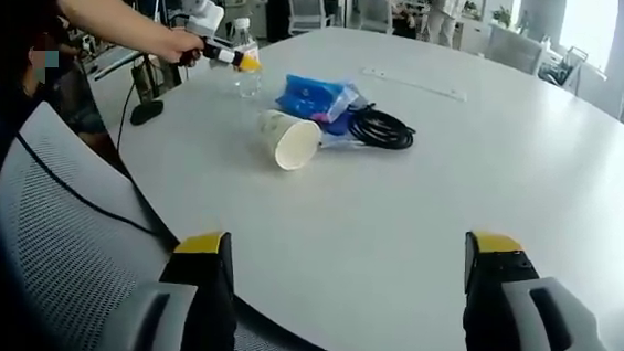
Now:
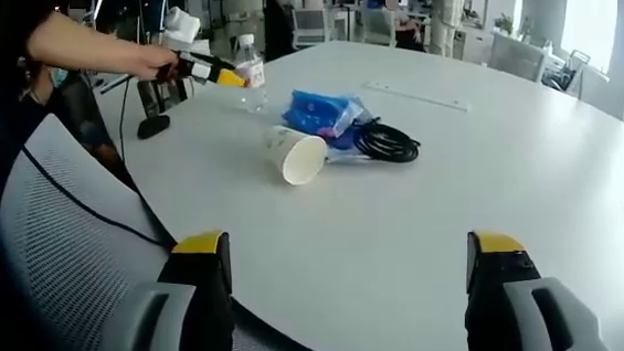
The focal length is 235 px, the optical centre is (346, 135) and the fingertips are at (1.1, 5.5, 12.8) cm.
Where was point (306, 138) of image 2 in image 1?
[299, 123]
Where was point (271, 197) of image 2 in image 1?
[263, 182]
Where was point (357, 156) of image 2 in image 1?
[351, 141]
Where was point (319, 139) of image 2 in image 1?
[313, 124]
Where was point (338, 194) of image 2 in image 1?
[332, 181]
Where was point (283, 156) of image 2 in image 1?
[276, 140]
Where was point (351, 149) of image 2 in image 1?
[345, 134]
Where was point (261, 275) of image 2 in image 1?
[255, 264]
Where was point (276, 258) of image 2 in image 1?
[270, 246]
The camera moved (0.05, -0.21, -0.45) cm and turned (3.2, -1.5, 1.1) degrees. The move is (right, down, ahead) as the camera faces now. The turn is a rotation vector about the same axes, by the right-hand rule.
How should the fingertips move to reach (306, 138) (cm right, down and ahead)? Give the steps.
Same point in image 1: (299, 123)
Lens distortion: small
With the camera's turn undone = (299, 123) rotated by (-3.2, 1.5, -1.1) degrees = (305, 137)
Parallax in x = 305 − 306 = -1 px, too small to triangulate
Depth by eye ≈ 30.8 cm
Right of the camera ≈ -5.4 cm
Down from the camera ≈ 0.4 cm
From the fingertips = (right, down, depth) − fingertips = (-5.4, 0.4, 30.8) − (1.1, 5.5, 12.8) = (-6.5, -5.1, 18.0) cm
Between the fingers? no
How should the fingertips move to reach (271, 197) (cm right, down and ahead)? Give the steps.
Same point in image 1: (263, 182)
Lens distortion: small
With the camera's turn undone = (263, 182) rotated by (-3.2, 1.5, -1.1) degrees = (270, 197)
Parallax in x = 270 − 271 = -1 px, too small to triangulate
Depth by eye ≈ 30.1 cm
Right of the camera ≈ -10.4 cm
Down from the camera ≈ 8.4 cm
From the fingertips = (right, down, depth) − fingertips = (-10.4, 8.4, 30.1) − (1.1, 5.5, 12.8) = (-11.5, 2.9, 17.3) cm
Between the fingers? no
